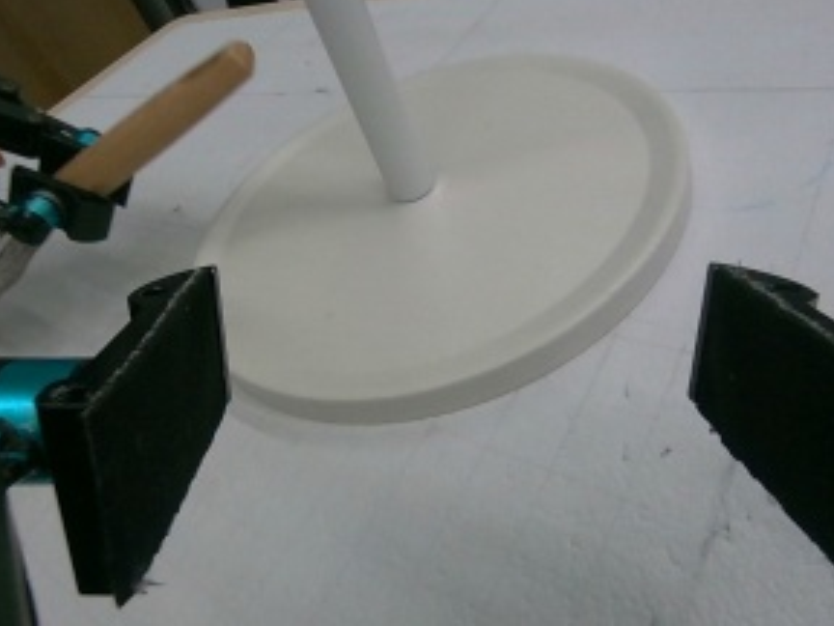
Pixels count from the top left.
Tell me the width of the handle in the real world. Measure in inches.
0.7 in
